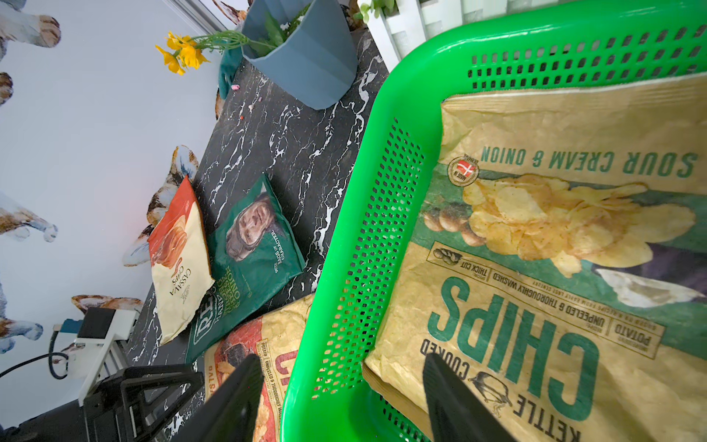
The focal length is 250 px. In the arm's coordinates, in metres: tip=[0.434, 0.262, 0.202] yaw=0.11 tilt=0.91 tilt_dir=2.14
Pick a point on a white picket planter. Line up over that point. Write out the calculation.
White picket planter: pixel (401, 31)
Where the gripper would land: (426, 336)
Gap right in the picture ≈ 0.009 m (measured parallel to the ground, though from here the point appears left of the landing spot)
Gap up in the picture ≈ 0.297 m
Picture right, in the arm's axes = (cos(yaw), sin(yaw)) = (cos(0.11), sin(0.11)) = (0.994, 0.110)
Picture up, in the arm's axes = (-sin(yaw), cos(yaw)) = (-0.110, 0.994)
Move = gap right × picture right + gap up × picture up = 0.009 × (0.994, 0.110) + 0.297 × (-0.110, 0.994) = (-0.024, 0.296) m
Target = tip + move = (0.434, 0.262) + (-0.024, 0.296) = (0.410, 0.558) m
Length of the move = √((-0.024)² + 0.296²) = 0.297 m
Lined up before moving (within 0.02 m)? 0.297 ≥ 0.02, so no
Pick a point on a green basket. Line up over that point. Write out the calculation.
Green basket: pixel (587, 43)
Where the gripper would land: (426, 336)
Gap right in the picture ≈ 0.134 m
Gap up in the picture ≈ 0.180 m
Picture right, in the arm's axes = (cos(yaw), sin(yaw)) = (cos(0.11), sin(0.11)) = (0.994, 0.110)
Picture up, in the arm's axes = (-sin(yaw), cos(yaw)) = (-0.110, 0.994)
Move = gap right × picture right + gap up × picture up = 0.134 × (0.994, 0.110) + 0.180 × (-0.110, 0.994) = (0.113, 0.194) m
Target = tip + move = (0.434, 0.262) + (0.113, 0.194) = (0.547, 0.456) m
Length of the move = √(0.113² + 0.194²) = 0.225 m
Lined up before moving (within 0.02 m)? 0.225 ≥ 0.02, so no
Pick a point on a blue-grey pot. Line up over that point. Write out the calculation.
Blue-grey pot: pixel (313, 63)
Where the gripper would land: (426, 336)
Gap right in the picture ≈ -0.104 m
Gap up in the picture ≈ 0.301 m
Picture right, in the arm's axes = (cos(yaw), sin(yaw)) = (cos(0.11), sin(0.11)) = (0.994, 0.110)
Picture up, in the arm's axes = (-sin(yaw), cos(yaw)) = (-0.110, 0.994)
Move = gap right × picture right + gap up × picture up = -0.104 × (0.994, 0.110) + 0.301 × (-0.110, 0.994) = (-0.136, 0.288) m
Target = tip + move = (0.434, 0.262) + (-0.136, 0.288) = (0.298, 0.550) m
Length of the move = √((-0.136)² + 0.288²) = 0.318 m
Lined up before moving (within 0.02 m)? 0.318 ≥ 0.02, so no
